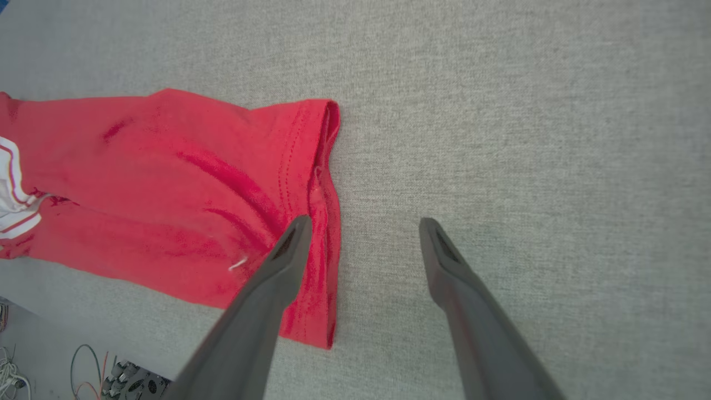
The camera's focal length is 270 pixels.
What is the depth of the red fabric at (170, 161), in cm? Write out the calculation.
Actual span ≈ 13.8 cm
Endpoints: (161, 291), (175, 90)
Span in pixels = sqrt((175 - 161)^2 + (291 - 90)^2) = 201 px
Depth = focal length * actual span / span in pixels = 270 * 13.8 / 201 = 18.5 cm
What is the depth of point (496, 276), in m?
0.127
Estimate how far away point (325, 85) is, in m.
0.156
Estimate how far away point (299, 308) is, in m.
0.151
